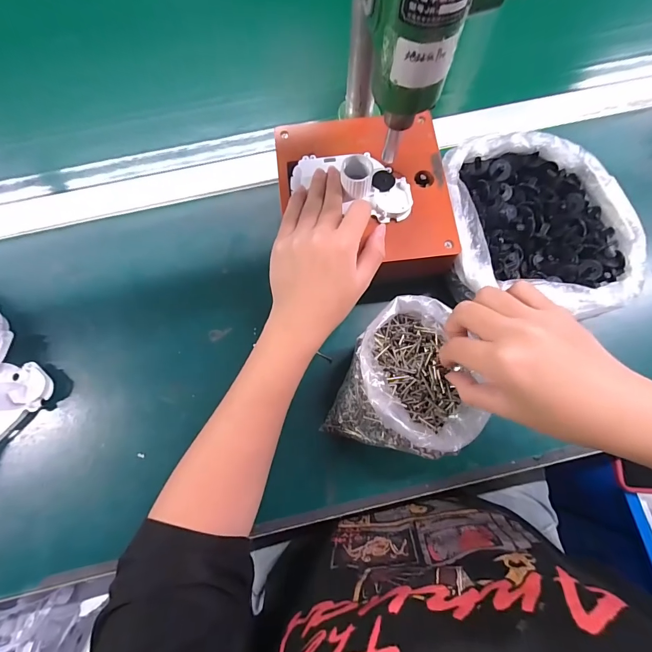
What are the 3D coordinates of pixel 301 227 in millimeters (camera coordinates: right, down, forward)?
(-20, -79, 291)

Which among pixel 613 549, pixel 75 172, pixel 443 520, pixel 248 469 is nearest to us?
pixel 248 469

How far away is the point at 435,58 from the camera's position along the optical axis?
194 millimetres

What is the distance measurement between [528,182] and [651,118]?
0.232 m

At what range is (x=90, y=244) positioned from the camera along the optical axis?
392mm

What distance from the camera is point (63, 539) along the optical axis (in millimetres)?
320

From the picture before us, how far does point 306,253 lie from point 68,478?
0.299 metres

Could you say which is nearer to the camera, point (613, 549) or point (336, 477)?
point (336, 477)

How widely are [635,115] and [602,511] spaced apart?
52.4 centimetres

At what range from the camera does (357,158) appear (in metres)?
0.305

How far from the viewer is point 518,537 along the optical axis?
10.78 inches

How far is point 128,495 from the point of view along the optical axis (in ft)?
1.075

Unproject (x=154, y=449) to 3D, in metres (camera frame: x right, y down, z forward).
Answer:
(-0.161, 0.116, 0.341)

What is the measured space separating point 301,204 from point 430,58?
14.2 cm

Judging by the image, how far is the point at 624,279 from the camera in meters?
0.333

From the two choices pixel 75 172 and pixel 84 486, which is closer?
pixel 84 486

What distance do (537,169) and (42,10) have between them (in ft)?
5.295

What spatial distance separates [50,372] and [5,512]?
128 millimetres

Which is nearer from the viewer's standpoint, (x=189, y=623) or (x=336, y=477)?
(x=189, y=623)

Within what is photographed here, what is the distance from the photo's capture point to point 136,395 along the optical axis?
354mm

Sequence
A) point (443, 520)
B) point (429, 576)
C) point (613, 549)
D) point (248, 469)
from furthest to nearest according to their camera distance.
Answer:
point (613, 549) > point (443, 520) > point (248, 469) > point (429, 576)

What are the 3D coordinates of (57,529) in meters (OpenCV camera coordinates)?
(-0.238, 0.181, 0.321)

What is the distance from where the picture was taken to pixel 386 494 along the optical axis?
1.069 feet
